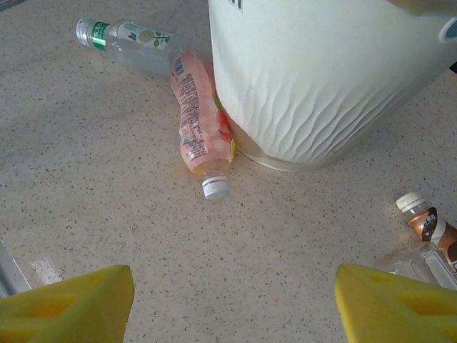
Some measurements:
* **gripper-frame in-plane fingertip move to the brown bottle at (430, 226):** 24.5 cm right and 13.6 cm down
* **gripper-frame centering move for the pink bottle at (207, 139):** 2.9 cm left and 3.7 cm down
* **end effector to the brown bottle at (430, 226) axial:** 20.9 cm
